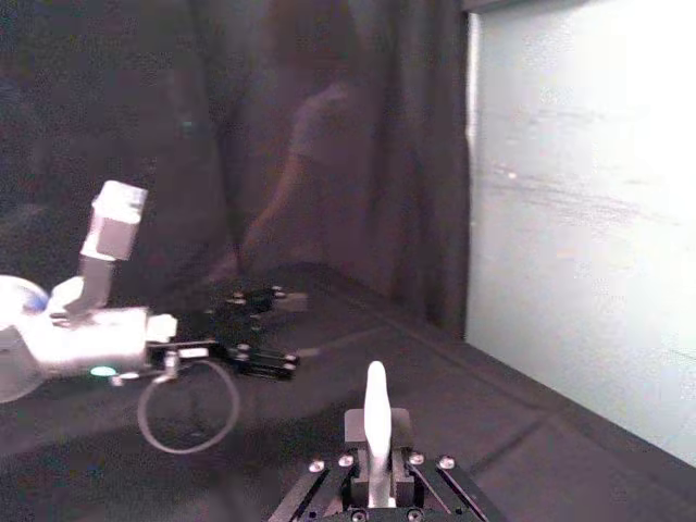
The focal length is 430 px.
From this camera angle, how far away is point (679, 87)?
22.62 inches

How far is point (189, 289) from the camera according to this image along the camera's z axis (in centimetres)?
83.5

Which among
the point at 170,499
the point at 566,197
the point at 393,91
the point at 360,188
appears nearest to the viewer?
the point at 170,499

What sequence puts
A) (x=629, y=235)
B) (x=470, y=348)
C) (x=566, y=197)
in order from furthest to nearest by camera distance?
(x=566, y=197), (x=629, y=235), (x=470, y=348)

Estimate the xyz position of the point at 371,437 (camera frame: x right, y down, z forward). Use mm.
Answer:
(8, 57, 139)

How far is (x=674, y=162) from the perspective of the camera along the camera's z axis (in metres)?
0.596

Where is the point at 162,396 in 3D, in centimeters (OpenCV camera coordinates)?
(-22.0, 16.1, 50.8)

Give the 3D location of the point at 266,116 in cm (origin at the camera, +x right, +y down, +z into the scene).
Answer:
(-15.3, -27.7, 81.5)

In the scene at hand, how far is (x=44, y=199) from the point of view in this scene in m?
0.707

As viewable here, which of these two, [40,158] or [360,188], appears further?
[360,188]

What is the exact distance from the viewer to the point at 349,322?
0.671 m

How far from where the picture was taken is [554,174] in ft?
2.472

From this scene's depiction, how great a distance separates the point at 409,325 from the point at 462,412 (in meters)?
0.203

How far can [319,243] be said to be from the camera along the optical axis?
3.100 ft

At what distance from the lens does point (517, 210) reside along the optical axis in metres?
0.835

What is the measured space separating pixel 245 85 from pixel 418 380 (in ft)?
1.965

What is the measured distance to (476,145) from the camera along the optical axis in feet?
2.900

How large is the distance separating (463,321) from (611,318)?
326 millimetres

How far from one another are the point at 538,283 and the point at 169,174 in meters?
0.722

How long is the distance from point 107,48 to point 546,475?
820 millimetres

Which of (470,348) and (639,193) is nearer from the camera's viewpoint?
(470,348)

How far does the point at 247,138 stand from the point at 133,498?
62.7cm

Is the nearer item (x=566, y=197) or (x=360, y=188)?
(x=566, y=197)
